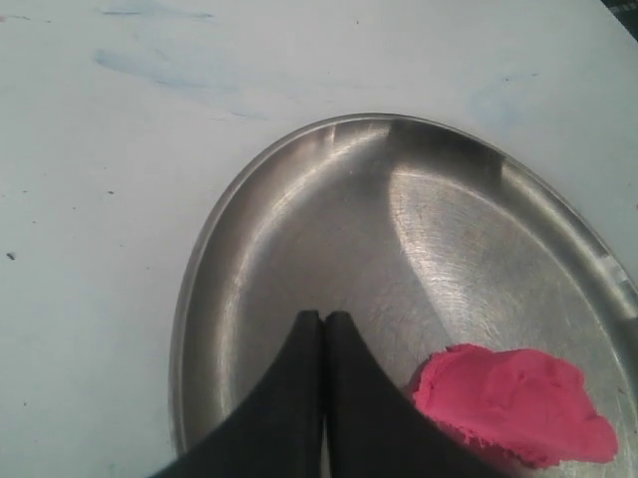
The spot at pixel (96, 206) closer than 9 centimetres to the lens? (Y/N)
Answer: N
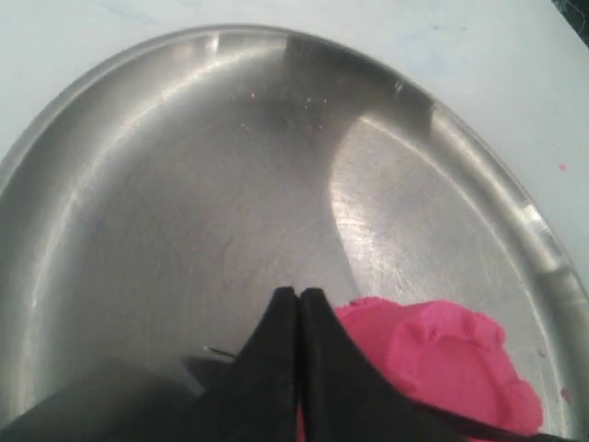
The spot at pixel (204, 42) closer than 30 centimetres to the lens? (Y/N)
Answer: Y
